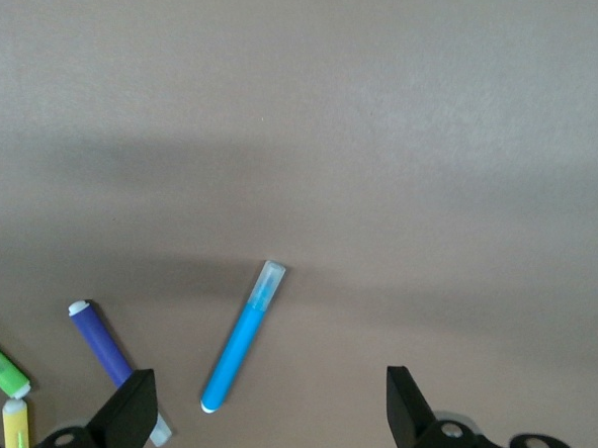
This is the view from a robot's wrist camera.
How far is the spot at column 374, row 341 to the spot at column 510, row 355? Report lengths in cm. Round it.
The distance of the spot at column 374, row 341 from the spot at column 510, row 355 is about 11 centimetres.
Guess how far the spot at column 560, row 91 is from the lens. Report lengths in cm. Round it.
The spot at column 560, row 91 lies at roughly 26 centimetres from the camera.
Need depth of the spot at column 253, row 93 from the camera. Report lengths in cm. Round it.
The z-distance from the camera to the spot at column 253, row 93 is 26 centimetres.
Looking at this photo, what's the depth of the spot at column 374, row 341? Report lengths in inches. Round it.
From the lens, the spot at column 374, row 341 is about 12 inches away.
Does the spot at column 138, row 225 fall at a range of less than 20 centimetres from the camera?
no
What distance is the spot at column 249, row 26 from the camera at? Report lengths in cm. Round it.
The spot at column 249, row 26 has a depth from the camera of 25 centimetres.
